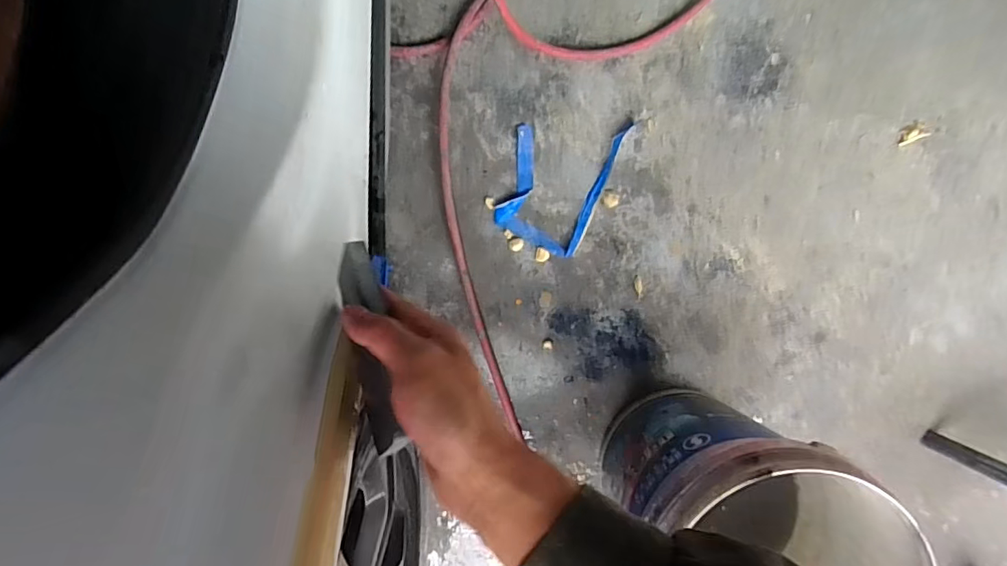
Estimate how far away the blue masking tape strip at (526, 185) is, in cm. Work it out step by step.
Edges: (629, 121), (565, 258)
Real span ~ 24.4 cm
Apparent span = sqrt((629 - 565)**2 + (258 - 121)**2) = 151 px
Focal length ~ 520 px
Depth = focal length * real span / apparent span = 520 * 24.4 / 151 = 84.0 cm
